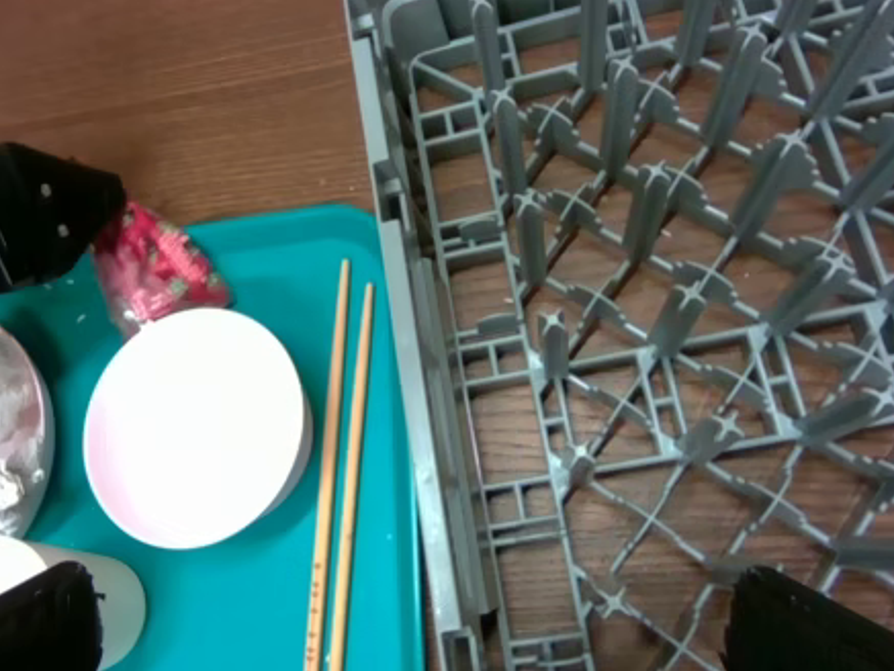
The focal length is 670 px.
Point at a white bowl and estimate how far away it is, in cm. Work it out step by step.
Position in the image: (197, 418)
Edge pixels: (86, 464), (301, 393)
Size in the image = sqrt((301 - 86)^2 + (464 - 393)^2) = 226 px
Real size ≈ 11.6 cm
Depth = focal length * real size / size in the image = 670 * 11.6 / 226 = 34.4 cm
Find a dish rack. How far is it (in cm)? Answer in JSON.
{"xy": [829, 152], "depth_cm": 32.9}
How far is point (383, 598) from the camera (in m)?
0.33
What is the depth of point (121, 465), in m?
0.34
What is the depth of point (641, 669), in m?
0.30
